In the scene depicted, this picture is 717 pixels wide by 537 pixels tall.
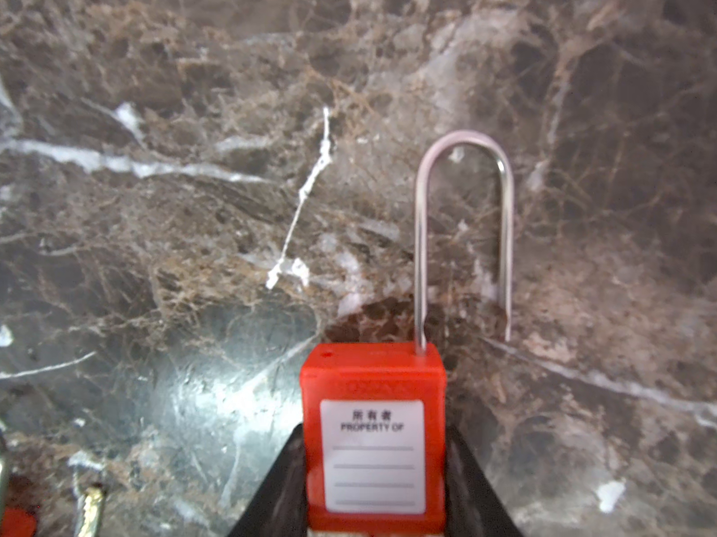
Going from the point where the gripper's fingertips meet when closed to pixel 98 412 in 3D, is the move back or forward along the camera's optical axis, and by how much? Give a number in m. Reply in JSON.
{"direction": "forward", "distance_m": 0.021}

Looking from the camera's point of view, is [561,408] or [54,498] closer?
[561,408]

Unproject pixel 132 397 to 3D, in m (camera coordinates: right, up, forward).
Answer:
(-0.081, -0.044, 0.112)

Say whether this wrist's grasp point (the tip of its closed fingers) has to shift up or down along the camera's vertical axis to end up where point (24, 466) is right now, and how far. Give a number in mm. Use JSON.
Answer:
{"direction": "down", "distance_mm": 21}

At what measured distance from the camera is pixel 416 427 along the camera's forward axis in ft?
0.253

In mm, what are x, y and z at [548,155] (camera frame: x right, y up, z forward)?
(56, 31, 86)

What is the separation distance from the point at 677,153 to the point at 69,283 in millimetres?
197

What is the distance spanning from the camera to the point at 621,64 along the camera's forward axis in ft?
0.264

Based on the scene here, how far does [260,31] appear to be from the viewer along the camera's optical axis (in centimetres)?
9.2

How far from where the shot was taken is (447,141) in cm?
8.8

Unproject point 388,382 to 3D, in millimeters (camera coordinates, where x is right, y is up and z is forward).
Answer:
(8, -28, 77)

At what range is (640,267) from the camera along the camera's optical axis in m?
0.086

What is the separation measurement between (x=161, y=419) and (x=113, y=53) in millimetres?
115

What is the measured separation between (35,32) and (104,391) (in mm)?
113

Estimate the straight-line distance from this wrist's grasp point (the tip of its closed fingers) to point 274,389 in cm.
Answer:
3.6

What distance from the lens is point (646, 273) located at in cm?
8.6

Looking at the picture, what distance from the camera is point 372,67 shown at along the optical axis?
0.292 feet

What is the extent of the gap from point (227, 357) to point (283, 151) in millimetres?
67

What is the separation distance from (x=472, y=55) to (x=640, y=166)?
0.057 meters

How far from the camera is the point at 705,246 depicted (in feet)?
0.272

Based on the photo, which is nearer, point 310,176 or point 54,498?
point 310,176

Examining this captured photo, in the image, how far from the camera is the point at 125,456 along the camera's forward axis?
116 mm

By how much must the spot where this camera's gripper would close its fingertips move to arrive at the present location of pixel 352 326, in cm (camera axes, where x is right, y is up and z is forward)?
(-0.5, 3.3, 0.5)

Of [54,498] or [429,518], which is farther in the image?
[54,498]

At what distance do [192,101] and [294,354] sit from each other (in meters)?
0.082
